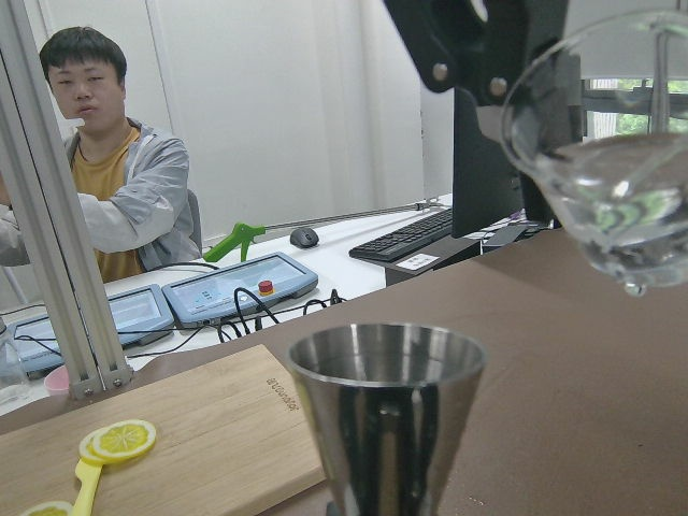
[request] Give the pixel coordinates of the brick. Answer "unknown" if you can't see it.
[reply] unknown
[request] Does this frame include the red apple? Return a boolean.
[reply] false
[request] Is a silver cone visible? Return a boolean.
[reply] true
